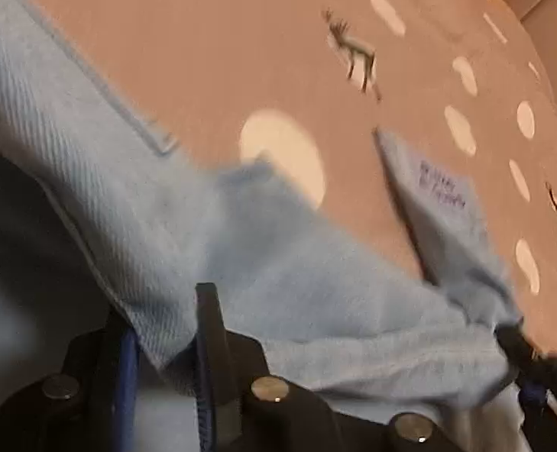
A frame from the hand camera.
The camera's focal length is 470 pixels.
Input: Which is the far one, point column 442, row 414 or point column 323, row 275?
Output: point column 442, row 414
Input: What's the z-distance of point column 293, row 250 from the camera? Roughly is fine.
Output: 8 inches
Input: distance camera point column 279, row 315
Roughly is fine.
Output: 8 inches
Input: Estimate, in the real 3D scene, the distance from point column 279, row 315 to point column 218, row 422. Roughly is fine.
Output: 5 inches
